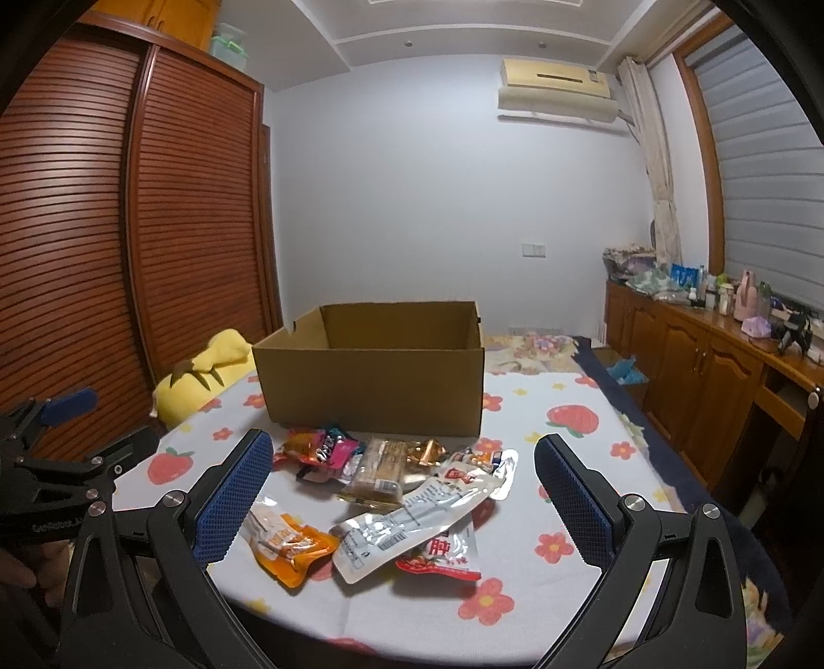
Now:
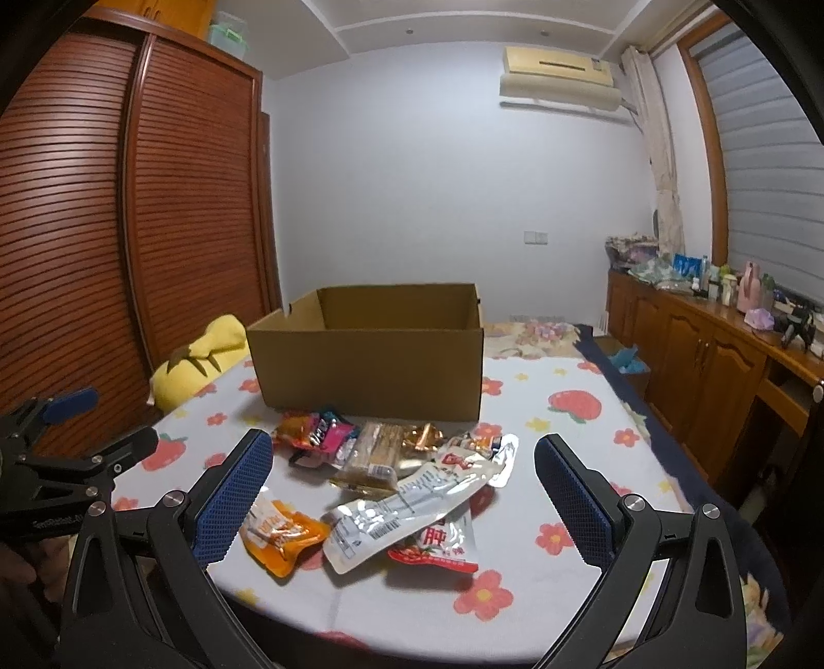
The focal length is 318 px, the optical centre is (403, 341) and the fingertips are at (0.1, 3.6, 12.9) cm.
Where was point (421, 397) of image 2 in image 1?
[423, 413]
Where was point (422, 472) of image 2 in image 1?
[426, 486]
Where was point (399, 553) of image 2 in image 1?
[406, 564]
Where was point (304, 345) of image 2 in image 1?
[309, 363]
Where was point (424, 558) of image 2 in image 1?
[430, 567]
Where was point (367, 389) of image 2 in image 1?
[371, 406]
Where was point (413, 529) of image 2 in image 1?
[419, 540]
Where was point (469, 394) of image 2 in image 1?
[470, 410]
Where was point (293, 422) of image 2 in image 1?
[300, 439]
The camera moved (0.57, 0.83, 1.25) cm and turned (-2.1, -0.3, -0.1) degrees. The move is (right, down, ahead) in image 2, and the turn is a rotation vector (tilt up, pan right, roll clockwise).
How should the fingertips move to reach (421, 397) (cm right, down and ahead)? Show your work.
In image 1: (423, 413)
Lens distortion: small
Without the rotation = (423, 413) rotated by (2.1, 0.3, 0.1) degrees = (424, 401)
Shift in y = 401 - 397 = 4 px, too small to triangulate
Depth ~ 36.9 cm
Right of the camera = (x - centre x) * depth / focal length = (421 - 403) * 36.9 / 318 = 2.1 cm
Down from the camera = (y - centre y) * depth / focal length = (397 - 341) * 36.9 / 318 = 6.5 cm
From the fingertips = (right, down, depth) - fingertips = (2.1, 6.5, 36.9) - (0.1, 3.6, 12.9) = (2.0, 2.9, 24.0) cm
Between the fingers? no
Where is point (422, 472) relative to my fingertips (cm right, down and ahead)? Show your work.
In image 1: (426, 486)
Lens distortion: small
Without the rotation = (426, 486) rotated by (2.1, 0.3, 0.1) degrees = (427, 472)
Shift in x = 427 - 422 = 5 px, too small to triangulate
Depth ~ 27.5 cm
Right of the camera ~ 1.8 cm
Down from the camera ~ 12.1 cm
From the fingertips = (right, down, depth) - fingertips = (1.8, 12.1, 27.5) - (0.1, 3.6, 12.9) = (1.7, 8.5, 14.6) cm
Between the fingers? no
